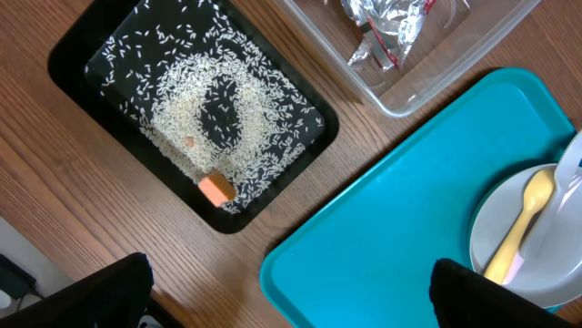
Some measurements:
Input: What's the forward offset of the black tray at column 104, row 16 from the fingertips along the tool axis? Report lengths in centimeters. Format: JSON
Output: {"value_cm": 27.3}
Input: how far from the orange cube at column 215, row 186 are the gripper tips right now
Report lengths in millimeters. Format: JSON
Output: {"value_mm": 241}
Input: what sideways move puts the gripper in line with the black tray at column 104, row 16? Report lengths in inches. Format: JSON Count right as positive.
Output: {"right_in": -7.8}
